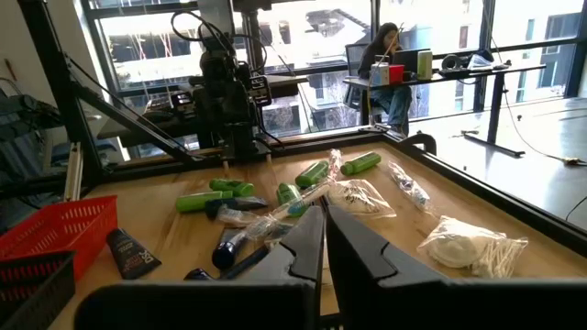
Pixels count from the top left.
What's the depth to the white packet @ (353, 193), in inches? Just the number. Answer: 18.6
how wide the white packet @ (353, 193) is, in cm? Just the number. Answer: 9.3
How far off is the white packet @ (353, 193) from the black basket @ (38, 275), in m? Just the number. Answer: 0.422
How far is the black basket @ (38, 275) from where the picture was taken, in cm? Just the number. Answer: 34.3
